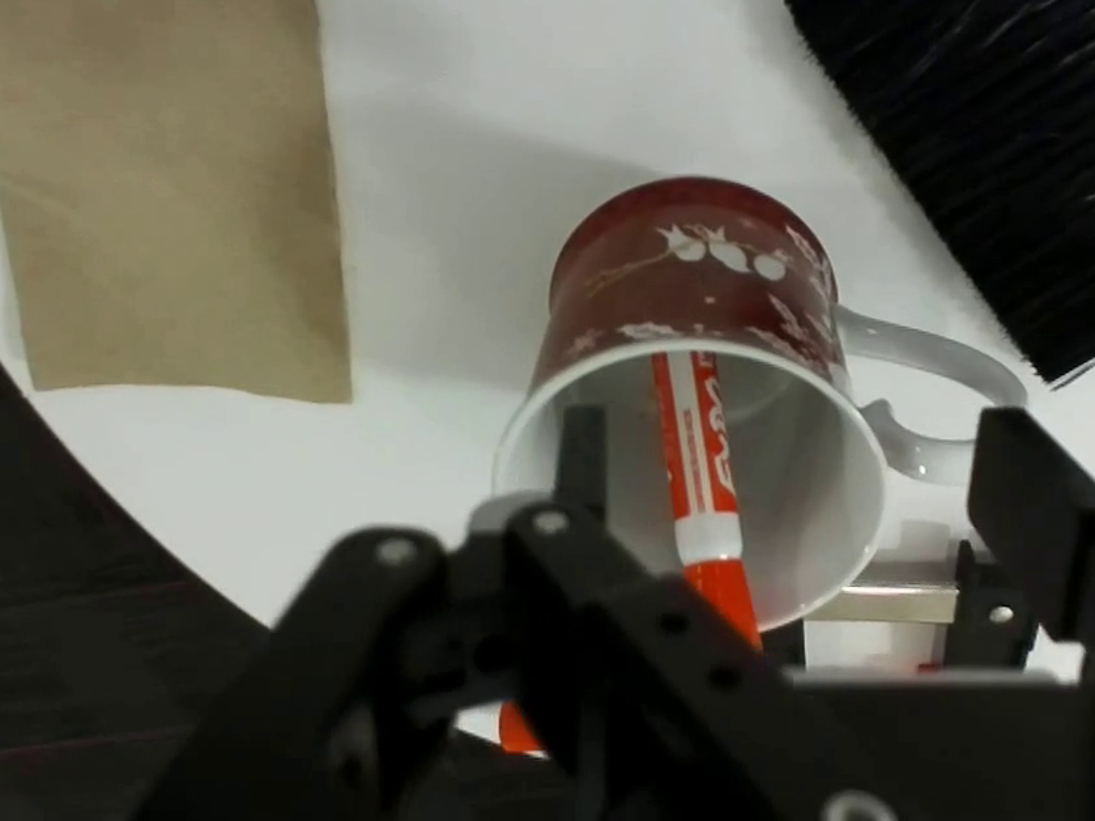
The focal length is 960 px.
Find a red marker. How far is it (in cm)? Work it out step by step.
Pixel: (699, 455)
Endpoints: (672, 505), (734, 495)
Apparent size = √((734 − 672)² + (505 − 495)²) = 63 px
Real size ≈ 1.6 cm
Distance = focal length × real size / apparent size = 960 × 1.6 / 63 = 24.4 cm
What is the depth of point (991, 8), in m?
0.231
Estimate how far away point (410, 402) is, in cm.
33.5
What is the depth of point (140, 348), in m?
0.323
